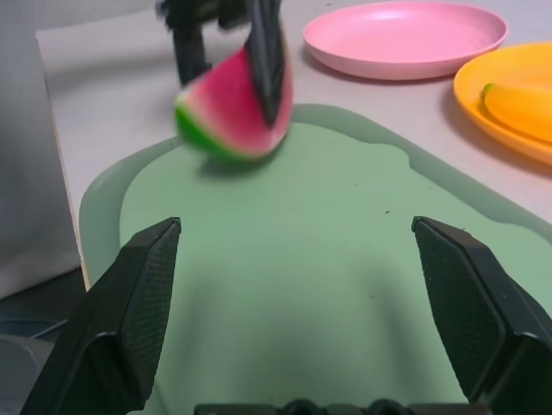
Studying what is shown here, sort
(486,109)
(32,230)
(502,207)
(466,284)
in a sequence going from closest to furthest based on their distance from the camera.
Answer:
(466,284) → (502,207) → (486,109) → (32,230)

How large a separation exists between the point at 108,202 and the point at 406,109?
242mm

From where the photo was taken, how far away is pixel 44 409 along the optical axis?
0.06 meters

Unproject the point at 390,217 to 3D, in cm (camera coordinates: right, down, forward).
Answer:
(6.6, 0.6, 23.1)

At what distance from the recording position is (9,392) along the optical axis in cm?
29.2

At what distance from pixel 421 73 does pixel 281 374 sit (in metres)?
0.29

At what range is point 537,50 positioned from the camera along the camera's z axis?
350mm

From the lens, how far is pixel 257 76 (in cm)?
24.7

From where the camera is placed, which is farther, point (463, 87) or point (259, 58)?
point (463, 87)

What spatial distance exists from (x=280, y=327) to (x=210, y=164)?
145mm

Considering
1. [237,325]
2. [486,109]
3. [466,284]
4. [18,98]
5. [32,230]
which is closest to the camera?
[466,284]

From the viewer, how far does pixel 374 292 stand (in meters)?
0.19

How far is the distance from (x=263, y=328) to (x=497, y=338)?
4.58 inches

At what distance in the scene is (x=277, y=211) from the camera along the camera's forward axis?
24.4 cm

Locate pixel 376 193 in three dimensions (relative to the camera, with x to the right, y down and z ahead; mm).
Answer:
(62, -9, 250)

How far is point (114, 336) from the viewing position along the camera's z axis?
7.7 cm

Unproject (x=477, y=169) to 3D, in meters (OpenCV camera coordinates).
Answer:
(0.131, -0.024, 0.261)

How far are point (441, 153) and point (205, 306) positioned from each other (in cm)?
19.2

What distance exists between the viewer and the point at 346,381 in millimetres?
161

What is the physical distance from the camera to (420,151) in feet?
0.93

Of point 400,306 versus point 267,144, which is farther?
point 267,144

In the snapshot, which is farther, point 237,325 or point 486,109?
point 486,109

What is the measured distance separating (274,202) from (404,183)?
83 mm
